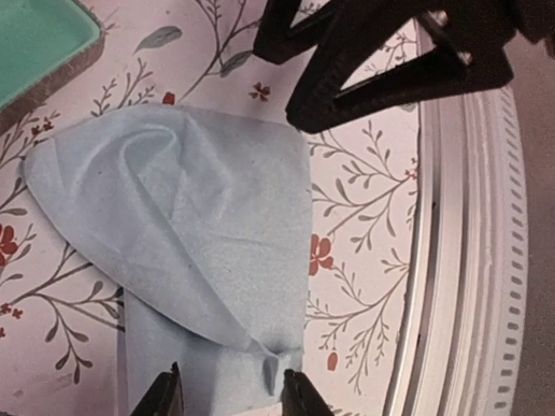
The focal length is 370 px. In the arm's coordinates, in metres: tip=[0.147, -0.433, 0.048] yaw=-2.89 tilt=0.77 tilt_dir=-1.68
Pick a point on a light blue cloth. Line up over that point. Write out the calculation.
Light blue cloth: at (185, 201)
Going straight down, the gripper lands at: (201, 365)
Error right in the image ≈ -0.006 m
Error up in the image ≈ 0.065 m
Image right, in the arm's axes = (cos(yaw), sin(yaw)) = (cos(-2.89), sin(-2.89)) = (-0.969, -0.249)
Image up, in the arm's axes = (-sin(yaw), cos(yaw)) = (0.249, -0.969)
Move = error right × image right + error up × image up = -0.006 × (-0.969, -0.249) + 0.065 × (0.249, -0.969) = (0.022, -0.061) m
New position = tip + move = (0.147, -0.433) + (0.022, -0.061) = (0.169, -0.494) m
Distance to move = √(0.022² + (-0.061)²) = 0.065 m
Lined up to begin with (within 0.02 m)? 0.065 ≥ 0.02, so no
